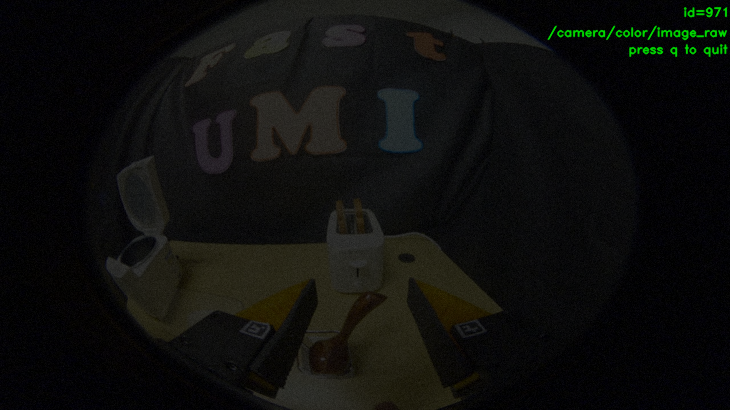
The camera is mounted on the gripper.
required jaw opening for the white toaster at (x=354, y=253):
11 centimeters
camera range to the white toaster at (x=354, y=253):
35 centimeters
